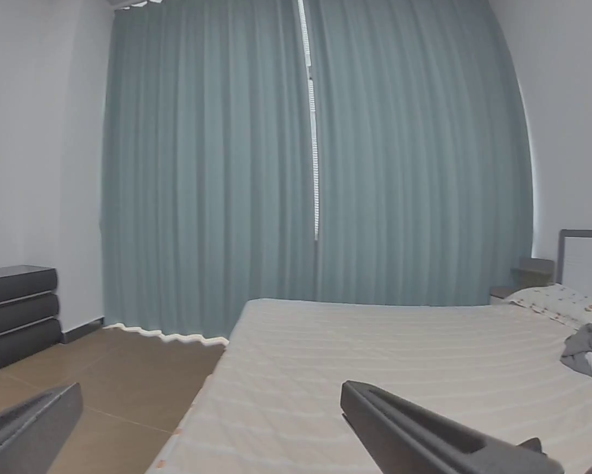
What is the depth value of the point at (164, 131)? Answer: 188 centimeters or so.
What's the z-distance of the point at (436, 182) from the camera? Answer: About 190 centimeters.
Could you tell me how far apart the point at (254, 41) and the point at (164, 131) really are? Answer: About 97 centimeters, straight-line.
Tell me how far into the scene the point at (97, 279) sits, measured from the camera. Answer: Looks like 183 centimeters.
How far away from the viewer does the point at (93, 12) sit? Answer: About 156 centimeters.
